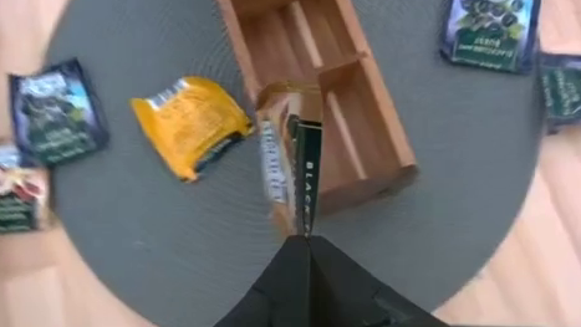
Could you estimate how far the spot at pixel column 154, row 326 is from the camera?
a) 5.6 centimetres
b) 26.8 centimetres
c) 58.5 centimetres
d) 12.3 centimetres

b) 26.8 centimetres

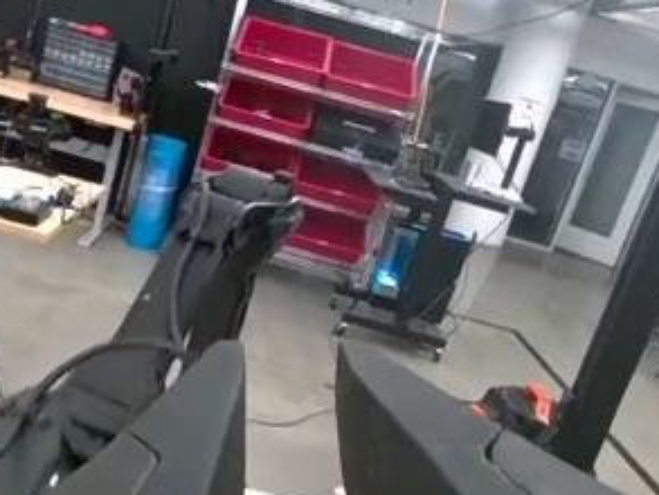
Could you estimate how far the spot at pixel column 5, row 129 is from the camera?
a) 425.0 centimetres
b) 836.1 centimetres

a) 425.0 centimetres

